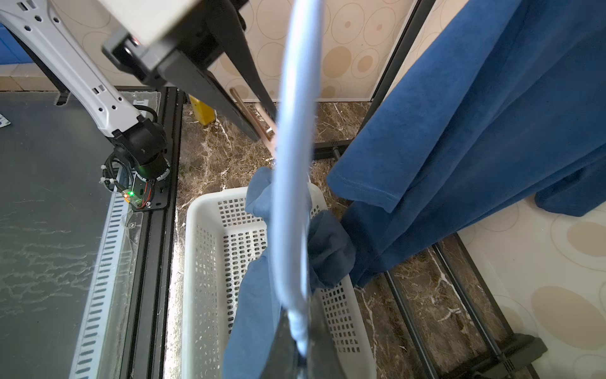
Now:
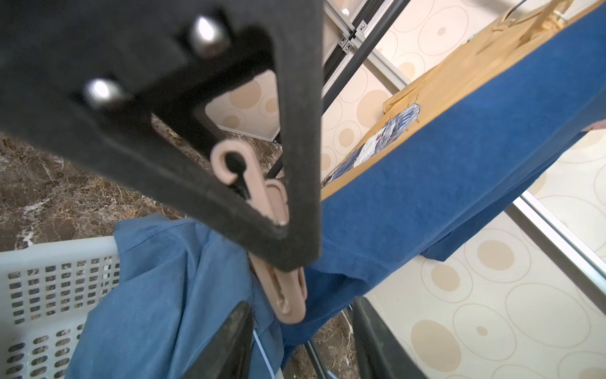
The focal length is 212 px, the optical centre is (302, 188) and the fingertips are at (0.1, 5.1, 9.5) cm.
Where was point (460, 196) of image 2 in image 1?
[424, 139]
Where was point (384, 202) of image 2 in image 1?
[374, 149]
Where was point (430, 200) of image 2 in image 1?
[404, 144]
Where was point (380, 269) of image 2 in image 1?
[389, 198]
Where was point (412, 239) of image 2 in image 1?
[402, 174]
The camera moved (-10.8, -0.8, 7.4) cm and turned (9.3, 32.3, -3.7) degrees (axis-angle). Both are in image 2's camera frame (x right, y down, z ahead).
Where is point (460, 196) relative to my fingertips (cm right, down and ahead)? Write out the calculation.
Match in image 1: (424, 139)
Lens distortion: small
With the camera's turn undone = (424, 139) rotated by (-9.3, -32.3, 3.7) degrees = (293, 182)
Parallax in x = 293 - 460 = -167 px
Pixels from centre = 293 - 302 = -9 px
Depth = (focal length * move right - pixels from centre * move ahead) / parallax = (212 * (-10.8) - (-9) * 7.4) / (-167) = (-2289.6 - (-66.6)) / (-167) = -2223 / (-167) = 13.3 cm
Right of the camera = (x - centre x) * depth / focal length = (460 - 302) * 13.3 / 212 = 9.9 cm
Down from the camera = (y - centre y) * depth / focal length = (196 - 188) * 13.3 / 212 = 0.5 cm
Offset = (right, down, depth) - fingertips = (9.9, 0.5, 13.3) - (0.1, 5.1, 9.5) = (9.8, -4.6, 3.8) cm
Between the fingers? no
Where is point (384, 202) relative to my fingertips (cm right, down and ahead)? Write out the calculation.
Match in image 1: (374, 149)
Lens distortion: small
With the camera's turn undone = (374, 149) rotated by (-9.3, -32.3, 3.7) degrees = (252, 186)
Parallax in x = 252 - 384 = -132 px
Pixels from centre = 252 - 302 = -50 px
Depth = (focal length * move right - pixels from centre * move ahead) / parallax = (212 * (-10.8) - (-50) * 7.4) / (-132) = (-2289.6 - (-370)) / (-132) = -1919.6 / (-132) = 14.5 cm
Right of the camera = (x - centre x) * depth / focal length = (384 - 302) * 14.5 / 212 = 5.6 cm
Down from the camera = (y - centre y) * depth / focal length = (202 - 188) * 14.5 / 212 = 1.0 cm
Offset = (right, down, depth) - fingertips = (5.6, 1.0, 14.5) - (0.1, 5.1, 9.5) = (5.5, -4.1, 5.0) cm
Between the fingers? no
